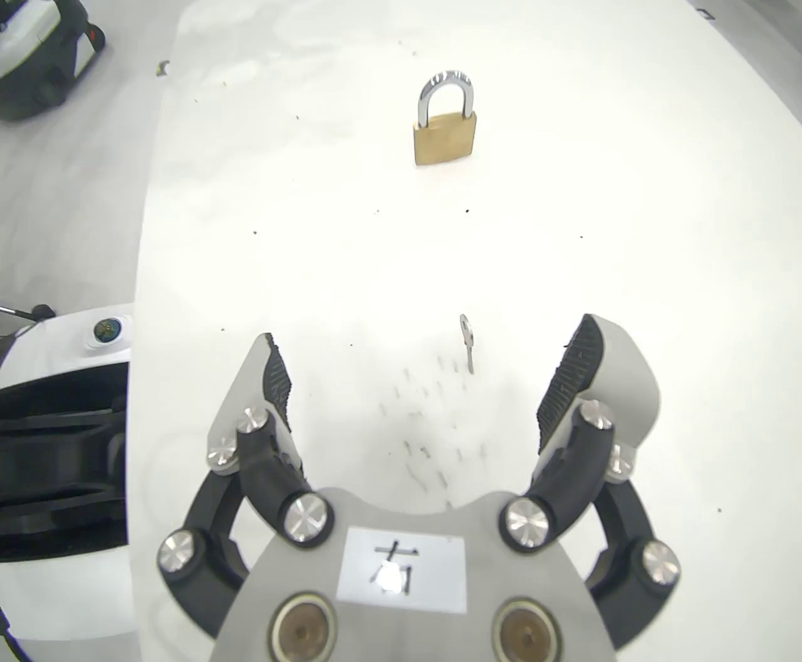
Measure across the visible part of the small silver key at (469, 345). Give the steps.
True size ≈ 3.4 cm
Opposite edges: (464, 314), (473, 369)
Size in the image = √((473 - 464)² + (369 - 314)²) = 56 px
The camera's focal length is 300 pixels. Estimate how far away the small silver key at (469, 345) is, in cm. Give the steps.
Depth = focal length × true size / size in the image = 300 × 3.4 / 56 = 18.2 cm
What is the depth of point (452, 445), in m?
0.166
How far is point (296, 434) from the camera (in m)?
0.174
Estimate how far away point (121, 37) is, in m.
1.416
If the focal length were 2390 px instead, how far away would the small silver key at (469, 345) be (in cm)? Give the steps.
Depth = focal length × true size / size in the image = 2390 × 3.4 / 56 = 145.1 cm
